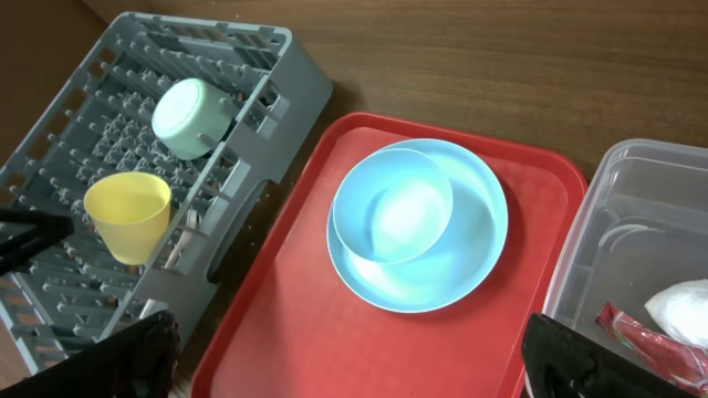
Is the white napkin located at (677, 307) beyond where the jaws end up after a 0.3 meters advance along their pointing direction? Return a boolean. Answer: false
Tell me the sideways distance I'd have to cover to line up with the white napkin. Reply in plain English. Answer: 0.224 meters to the right.
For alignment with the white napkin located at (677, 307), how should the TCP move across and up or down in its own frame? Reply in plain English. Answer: It's 0.224 meters to the right and 0.100 meters down.
